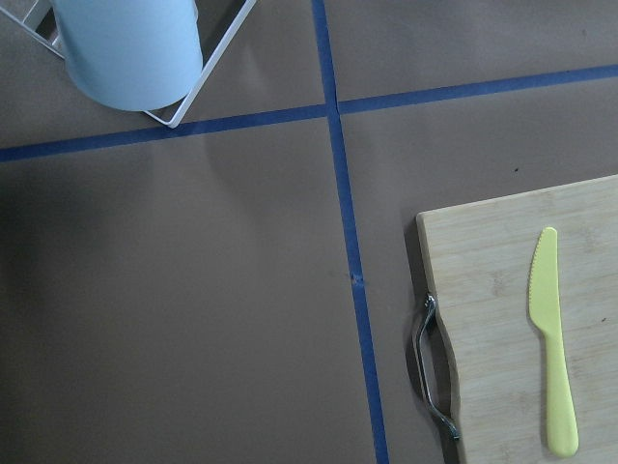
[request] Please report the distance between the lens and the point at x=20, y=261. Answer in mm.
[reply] I'd estimate 345 mm.
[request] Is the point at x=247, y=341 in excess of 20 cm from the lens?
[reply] yes
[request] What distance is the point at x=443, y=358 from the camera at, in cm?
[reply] Depth: 35.3 cm.
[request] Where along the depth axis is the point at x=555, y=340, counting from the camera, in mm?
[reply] About 341 mm.
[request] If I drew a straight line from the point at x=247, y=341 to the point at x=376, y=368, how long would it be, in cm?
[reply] About 10.3 cm apart.
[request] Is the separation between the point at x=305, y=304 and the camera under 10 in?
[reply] no
